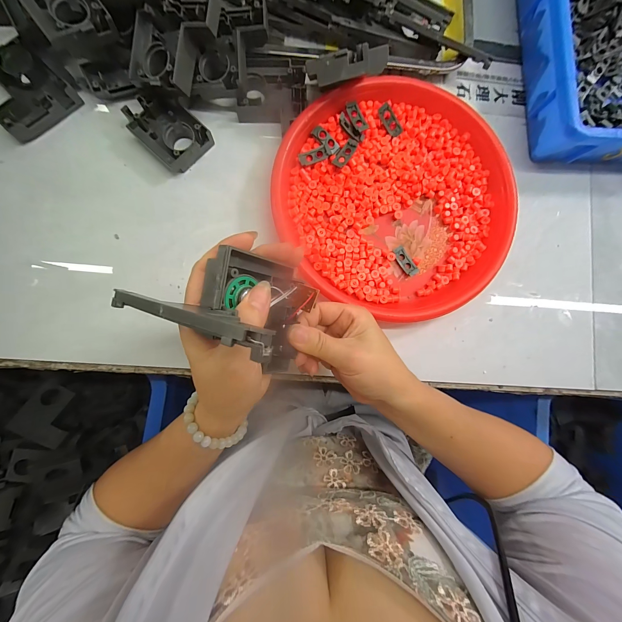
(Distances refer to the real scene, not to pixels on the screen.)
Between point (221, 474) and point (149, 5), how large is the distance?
43.1cm

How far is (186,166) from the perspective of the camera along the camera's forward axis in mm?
286

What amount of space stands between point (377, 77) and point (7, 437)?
68.9 cm

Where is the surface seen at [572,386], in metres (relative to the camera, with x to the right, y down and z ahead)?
(0.304, 0.087, 0.312)

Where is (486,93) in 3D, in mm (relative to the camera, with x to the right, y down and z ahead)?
(215, -267, 329)

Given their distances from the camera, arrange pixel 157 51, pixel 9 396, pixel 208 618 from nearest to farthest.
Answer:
pixel 208 618 → pixel 157 51 → pixel 9 396

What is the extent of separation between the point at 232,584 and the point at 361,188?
340 millimetres

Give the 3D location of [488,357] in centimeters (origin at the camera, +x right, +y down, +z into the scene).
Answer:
(20.3, 5.3, 30.6)

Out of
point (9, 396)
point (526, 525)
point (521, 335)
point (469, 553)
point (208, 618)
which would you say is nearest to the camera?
point (208, 618)

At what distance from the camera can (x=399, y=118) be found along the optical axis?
0.984ft

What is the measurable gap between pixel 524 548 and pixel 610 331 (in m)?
0.266

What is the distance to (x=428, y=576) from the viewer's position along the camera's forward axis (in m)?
0.167

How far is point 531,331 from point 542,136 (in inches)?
8.73

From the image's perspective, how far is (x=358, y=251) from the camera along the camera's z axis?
291 millimetres

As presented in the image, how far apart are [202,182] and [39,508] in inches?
21.12

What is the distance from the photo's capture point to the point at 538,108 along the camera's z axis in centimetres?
31.0

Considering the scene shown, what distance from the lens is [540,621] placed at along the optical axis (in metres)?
0.150

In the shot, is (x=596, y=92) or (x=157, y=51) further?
(x=596, y=92)

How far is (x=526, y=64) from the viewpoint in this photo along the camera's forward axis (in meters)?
0.329

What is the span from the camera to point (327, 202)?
0.291m

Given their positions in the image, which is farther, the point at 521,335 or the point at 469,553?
the point at 521,335

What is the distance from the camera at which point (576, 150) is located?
303 millimetres

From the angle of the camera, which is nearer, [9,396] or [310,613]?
[310,613]
